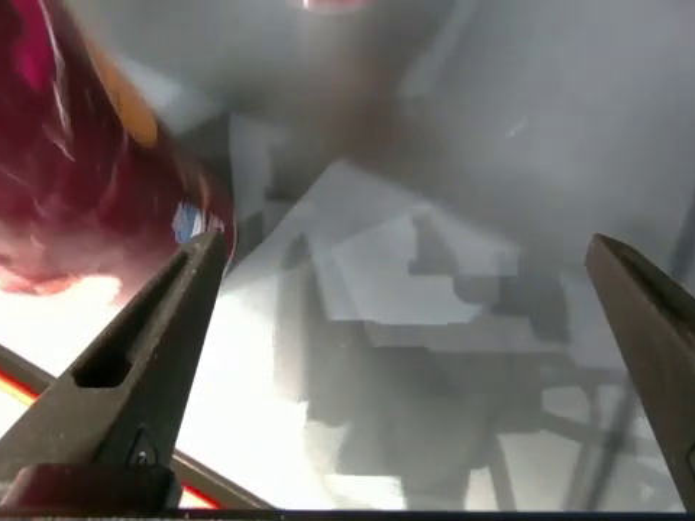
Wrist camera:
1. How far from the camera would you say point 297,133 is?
Its depth is about 21.6 centimetres.
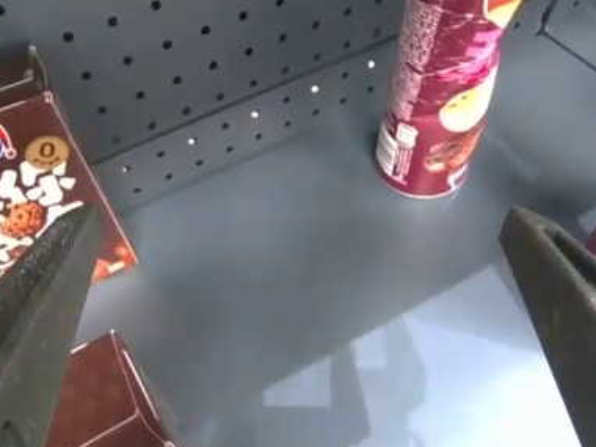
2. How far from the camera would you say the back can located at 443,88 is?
Its depth is about 29.4 centimetres.
